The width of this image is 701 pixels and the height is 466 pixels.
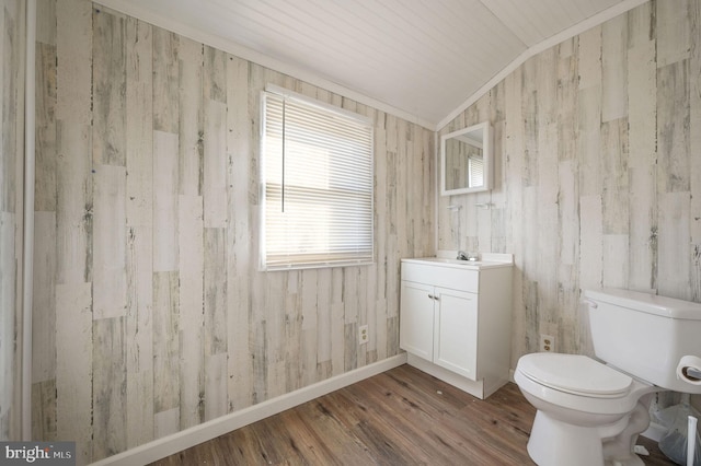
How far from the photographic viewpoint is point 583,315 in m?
1.86

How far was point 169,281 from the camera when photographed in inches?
57.5

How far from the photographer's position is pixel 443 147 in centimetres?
256

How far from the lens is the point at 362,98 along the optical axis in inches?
86.4

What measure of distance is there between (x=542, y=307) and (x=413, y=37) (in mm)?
2041

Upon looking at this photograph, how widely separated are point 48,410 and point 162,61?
1651 millimetres

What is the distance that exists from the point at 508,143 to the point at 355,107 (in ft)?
4.00

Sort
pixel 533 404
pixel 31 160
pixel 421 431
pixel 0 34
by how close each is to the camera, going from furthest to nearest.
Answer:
pixel 421 431 > pixel 533 404 > pixel 31 160 > pixel 0 34

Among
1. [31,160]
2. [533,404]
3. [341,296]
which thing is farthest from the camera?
[341,296]

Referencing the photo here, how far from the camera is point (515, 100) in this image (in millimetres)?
2182

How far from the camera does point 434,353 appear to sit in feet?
7.05

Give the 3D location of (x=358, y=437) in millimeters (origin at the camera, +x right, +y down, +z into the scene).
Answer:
(46, 1132, 1586)

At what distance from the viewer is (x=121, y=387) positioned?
1344mm

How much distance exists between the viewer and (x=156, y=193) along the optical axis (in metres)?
1.43

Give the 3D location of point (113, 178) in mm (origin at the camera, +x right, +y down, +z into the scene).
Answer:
(-1102, -252, 1331)

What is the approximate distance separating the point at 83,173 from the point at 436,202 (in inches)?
97.1

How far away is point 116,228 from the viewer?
1341 millimetres

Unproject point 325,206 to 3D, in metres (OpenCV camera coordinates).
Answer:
(-0.17, -0.19, 2.03)

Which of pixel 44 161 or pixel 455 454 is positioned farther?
pixel 455 454

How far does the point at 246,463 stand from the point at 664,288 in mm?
2383

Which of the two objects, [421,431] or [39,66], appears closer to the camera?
[39,66]

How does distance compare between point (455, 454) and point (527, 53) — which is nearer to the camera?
point (455, 454)

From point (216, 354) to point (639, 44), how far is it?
300 cm
